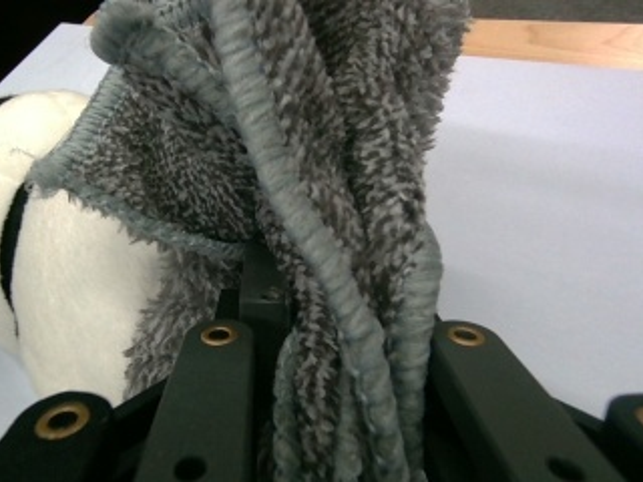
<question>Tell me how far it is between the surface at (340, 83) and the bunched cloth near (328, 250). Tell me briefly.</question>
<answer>~34 mm</answer>
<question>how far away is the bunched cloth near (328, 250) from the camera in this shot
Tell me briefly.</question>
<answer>That's 73 mm.</answer>
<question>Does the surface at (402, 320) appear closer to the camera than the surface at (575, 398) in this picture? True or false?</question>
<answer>true</answer>
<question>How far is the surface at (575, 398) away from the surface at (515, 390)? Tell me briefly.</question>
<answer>Close to 152 mm.</answer>
